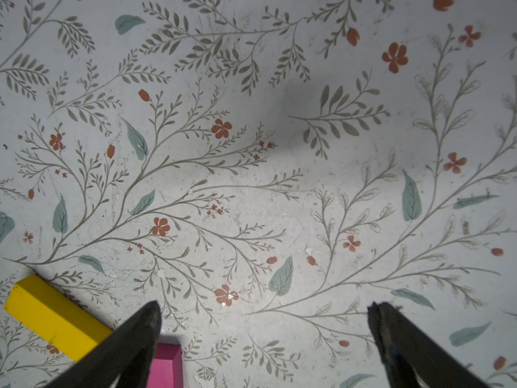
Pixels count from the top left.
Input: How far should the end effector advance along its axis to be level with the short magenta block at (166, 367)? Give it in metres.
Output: 0.036 metres.
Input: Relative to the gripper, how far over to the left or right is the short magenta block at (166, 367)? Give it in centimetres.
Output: Left: 8.7 centimetres.
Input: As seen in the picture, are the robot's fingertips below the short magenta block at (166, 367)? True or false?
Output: False.
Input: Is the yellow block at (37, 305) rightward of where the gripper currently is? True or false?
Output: False.
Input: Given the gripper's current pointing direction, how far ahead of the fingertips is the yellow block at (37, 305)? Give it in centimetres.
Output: 5.8 centimetres.
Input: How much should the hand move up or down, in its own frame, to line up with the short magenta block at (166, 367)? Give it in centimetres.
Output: Down: 11.4 centimetres.
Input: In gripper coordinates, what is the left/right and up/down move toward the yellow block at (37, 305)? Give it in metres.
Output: Left: 0.195 metres and down: 0.073 metres.
